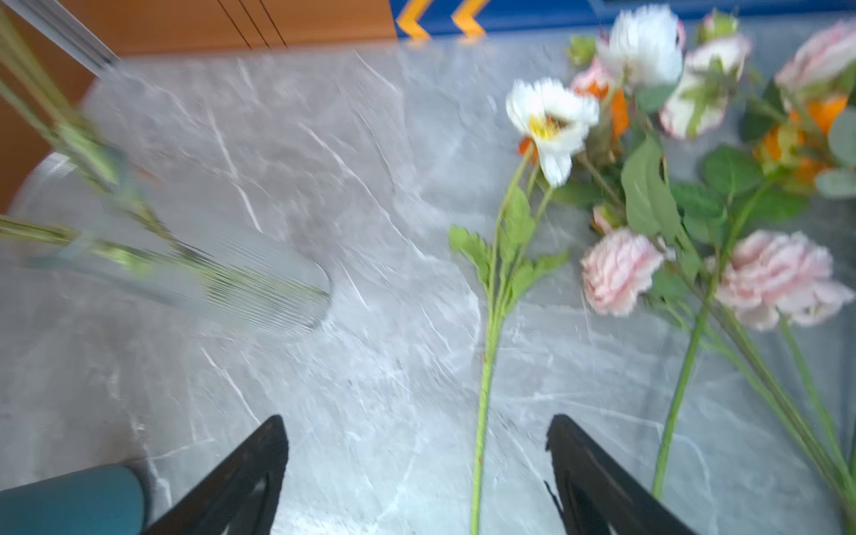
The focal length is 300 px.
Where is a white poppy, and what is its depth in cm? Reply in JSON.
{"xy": [551, 114], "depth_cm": 23.7}
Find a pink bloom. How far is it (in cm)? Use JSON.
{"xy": [622, 262], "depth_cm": 23.0}
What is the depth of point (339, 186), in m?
0.372
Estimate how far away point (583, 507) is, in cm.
7.9
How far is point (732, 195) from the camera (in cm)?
26.8
